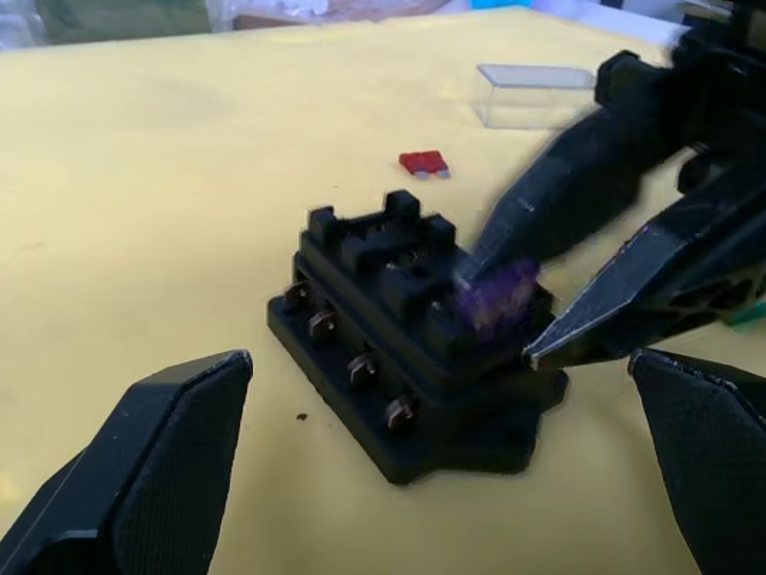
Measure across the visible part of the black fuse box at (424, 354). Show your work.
Real span ≈ 7.7 cm
Endpoints: (295, 262), (537, 435)
Apparent span = √((537 - 295)² + (435 - 262)²) = 297 px
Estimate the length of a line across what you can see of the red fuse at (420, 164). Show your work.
Real span ≈ 2.0 cm
Endpoints: (402, 164), (446, 164)
Apparent span = 446 - 402 = 44 px
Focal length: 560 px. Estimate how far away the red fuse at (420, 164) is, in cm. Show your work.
Depth = focal length × real span / apparent span = 560 × 2.0 / 44 = 25.5 cm
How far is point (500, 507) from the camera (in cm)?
11.4
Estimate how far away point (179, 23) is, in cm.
43.2
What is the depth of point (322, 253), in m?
0.146
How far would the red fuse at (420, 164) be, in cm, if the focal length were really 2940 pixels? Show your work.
Depth = focal length × real span / apparent span = 2940 × 2.0 / 44 = 133.6 cm
